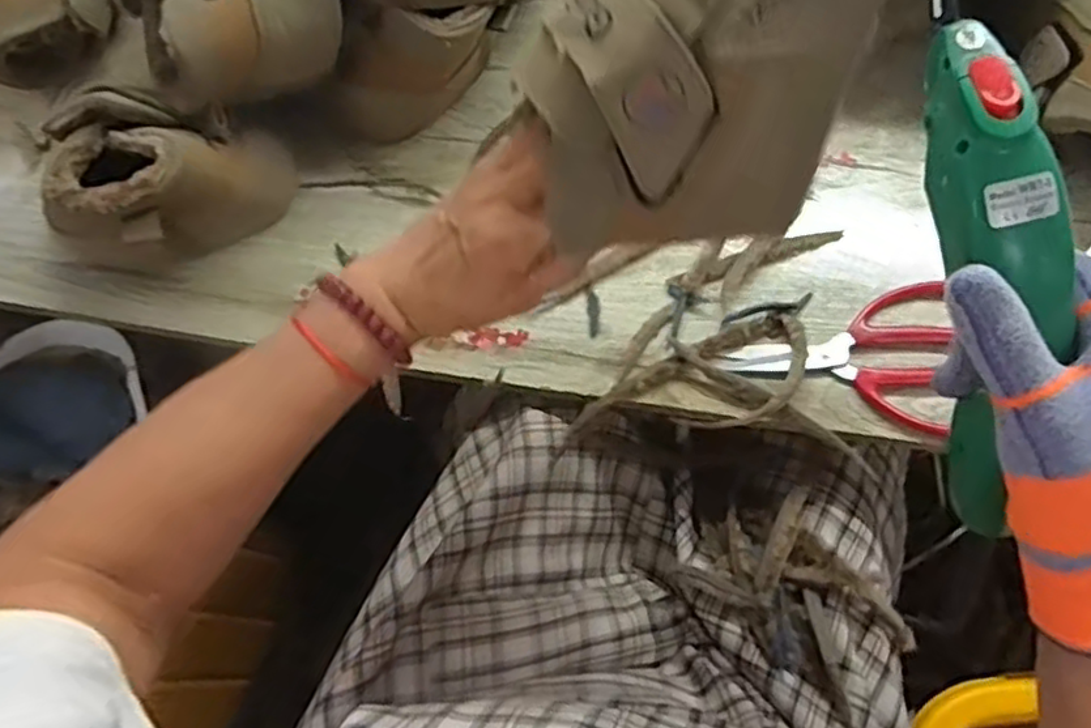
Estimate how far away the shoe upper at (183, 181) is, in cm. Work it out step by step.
Endpoints: (37, 142), (288, 209)
True span: about 17.7 cm
Apparent span = sqrt((288 - 37)^2 + (209 - 142)^2) = 260 px
Focal length: about 800 px
Depth = focal length * true span / apparent span = 800 * 17.7 / 260 = 54.5 cm
